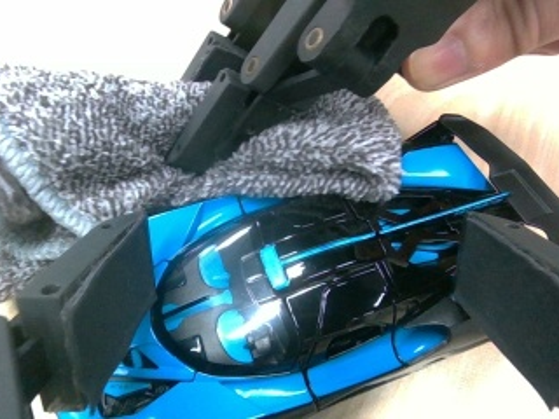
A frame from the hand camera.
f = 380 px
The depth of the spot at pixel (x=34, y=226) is 9.9 centimeters.
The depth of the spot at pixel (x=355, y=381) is 9.1 centimeters.
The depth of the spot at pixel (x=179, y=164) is 11.6 centimeters.
